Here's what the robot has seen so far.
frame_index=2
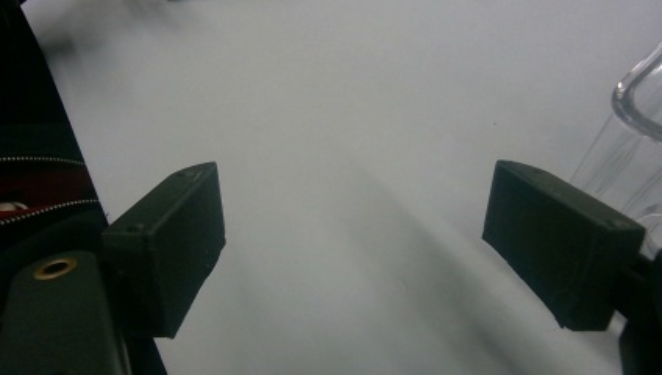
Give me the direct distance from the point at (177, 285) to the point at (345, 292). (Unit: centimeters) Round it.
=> Straight line: 8 cm.
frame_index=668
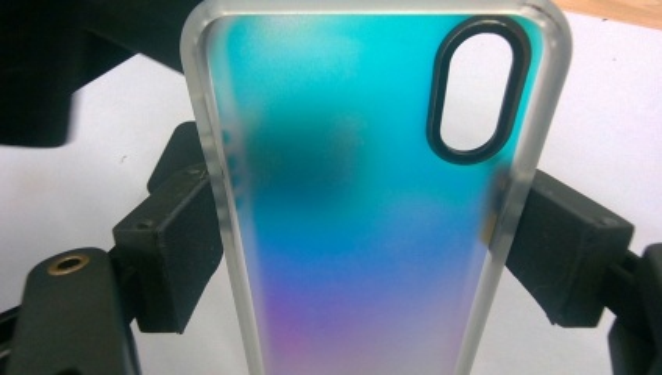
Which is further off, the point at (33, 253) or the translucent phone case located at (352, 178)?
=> Probably the point at (33, 253).
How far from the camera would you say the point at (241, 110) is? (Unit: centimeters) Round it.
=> Around 7 cm.
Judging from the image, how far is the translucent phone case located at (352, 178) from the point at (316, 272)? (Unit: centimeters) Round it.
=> About 3 cm apart.
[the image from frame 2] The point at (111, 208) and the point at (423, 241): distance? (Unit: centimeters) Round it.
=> About 19 cm, straight-line.
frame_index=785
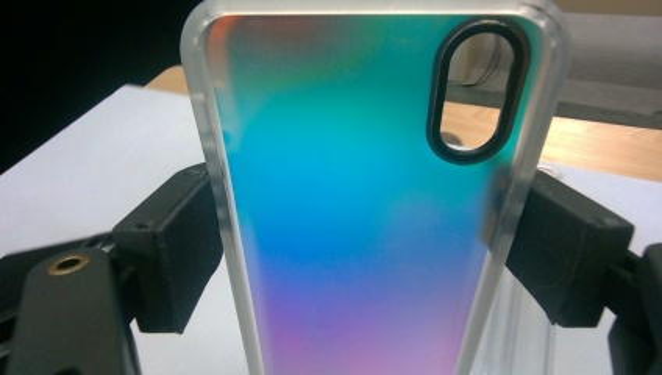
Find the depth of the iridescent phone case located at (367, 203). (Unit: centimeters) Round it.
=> About 8 cm.
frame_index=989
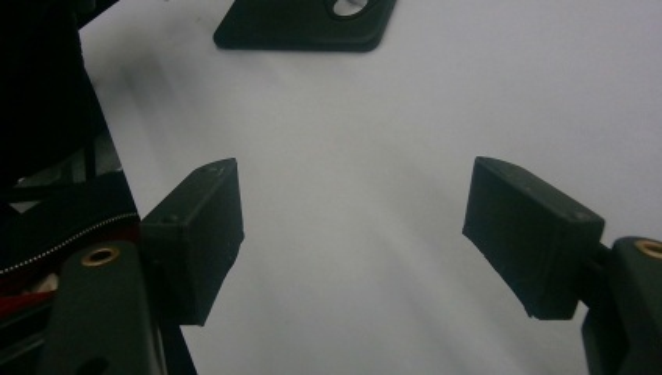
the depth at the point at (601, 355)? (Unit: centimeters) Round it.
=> It's roughly 6 cm from the lens.
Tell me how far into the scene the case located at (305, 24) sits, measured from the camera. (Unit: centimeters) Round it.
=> I'd say 28 cm.
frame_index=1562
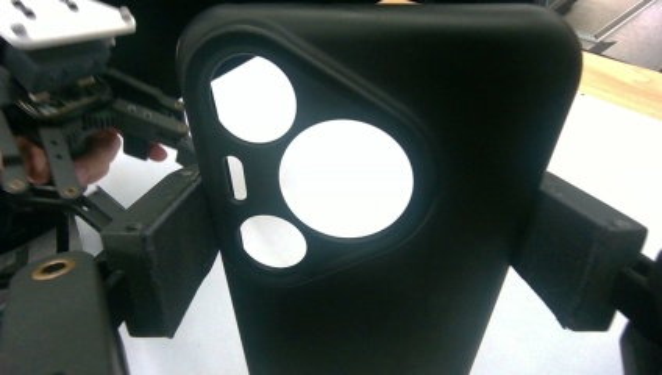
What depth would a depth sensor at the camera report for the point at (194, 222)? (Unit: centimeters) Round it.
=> Its depth is about 8 cm.
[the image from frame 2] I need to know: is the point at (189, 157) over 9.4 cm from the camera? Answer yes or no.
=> yes
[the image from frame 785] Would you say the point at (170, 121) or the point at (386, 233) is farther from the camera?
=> I'd go with the point at (170, 121).
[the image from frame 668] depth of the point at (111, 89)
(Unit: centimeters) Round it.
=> About 37 cm.
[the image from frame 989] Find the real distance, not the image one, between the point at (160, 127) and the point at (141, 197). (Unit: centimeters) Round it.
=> Straight line: 7 cm.
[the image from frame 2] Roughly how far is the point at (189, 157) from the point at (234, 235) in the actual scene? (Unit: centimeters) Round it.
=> I'd say 7 cm.
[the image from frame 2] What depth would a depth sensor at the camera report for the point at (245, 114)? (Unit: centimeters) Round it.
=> About 21 cm.
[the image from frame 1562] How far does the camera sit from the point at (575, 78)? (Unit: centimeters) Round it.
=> Maybe 7 cm.
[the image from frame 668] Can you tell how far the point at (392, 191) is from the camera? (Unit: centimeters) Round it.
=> Estimated at 8 cm.
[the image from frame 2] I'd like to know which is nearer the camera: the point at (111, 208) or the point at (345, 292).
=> The point at (345, 292), by the look of it.
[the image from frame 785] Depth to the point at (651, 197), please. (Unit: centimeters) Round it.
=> 29 cm.
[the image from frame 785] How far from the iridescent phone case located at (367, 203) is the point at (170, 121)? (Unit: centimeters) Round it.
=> approx 50 cm
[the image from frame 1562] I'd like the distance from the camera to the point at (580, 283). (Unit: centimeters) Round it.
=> Roughly 7 cm.
